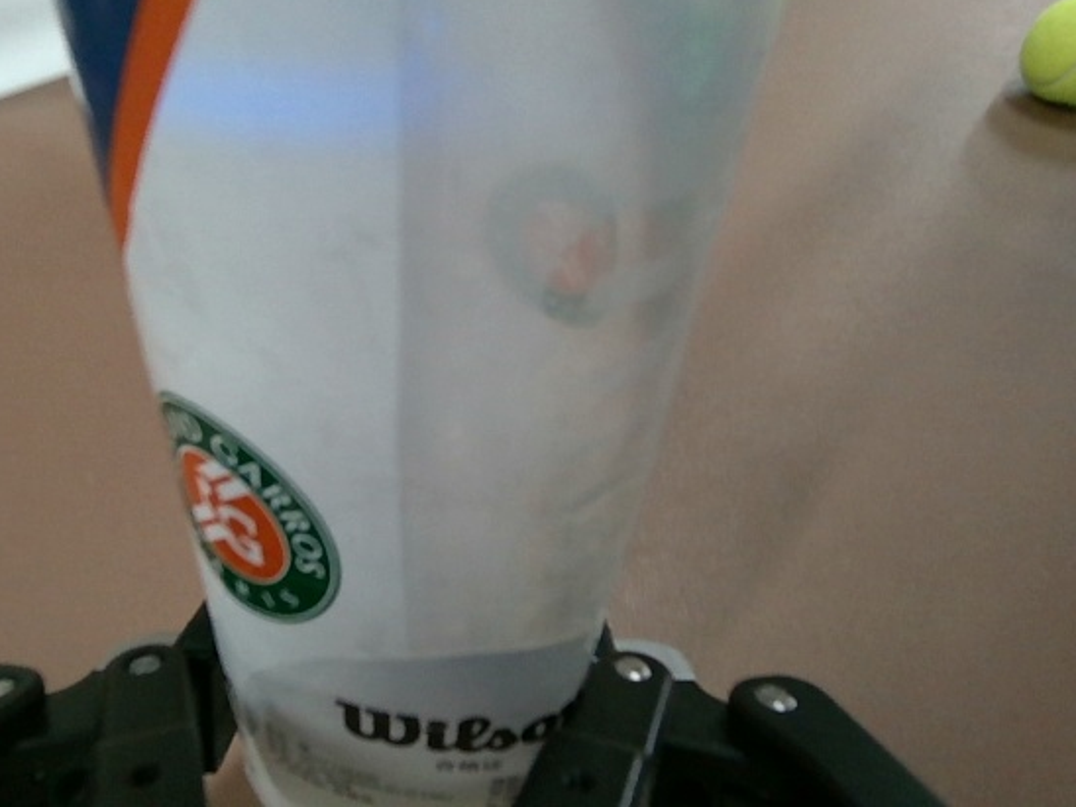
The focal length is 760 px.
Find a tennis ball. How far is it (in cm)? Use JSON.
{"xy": [1051, 46], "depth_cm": 46.5}
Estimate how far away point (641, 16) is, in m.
0.058
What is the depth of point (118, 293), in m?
0.313
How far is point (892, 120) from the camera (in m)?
0.464
